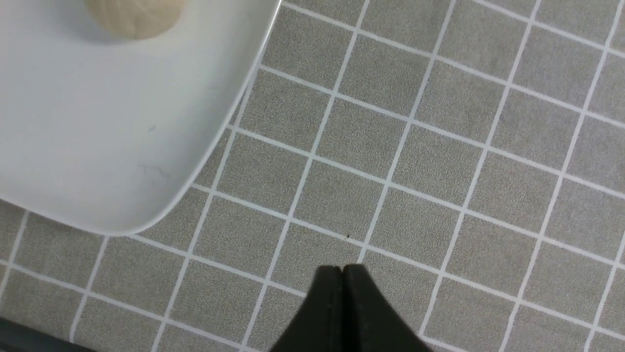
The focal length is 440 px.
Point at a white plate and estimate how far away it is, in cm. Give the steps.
Pixel: (118, 106)
Endpoints: (139, 41), (139, 231)
Apparent size = 231 − 41 = 190 px
Actual size ≈ 11.0 cm
Distance from the camera = focal length × actual size ÷ apparent size = 440 × 11.0 ÷ 190 = 25.5 cm
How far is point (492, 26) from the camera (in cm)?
27.3
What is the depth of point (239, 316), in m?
0.268
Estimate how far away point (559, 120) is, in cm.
27.3
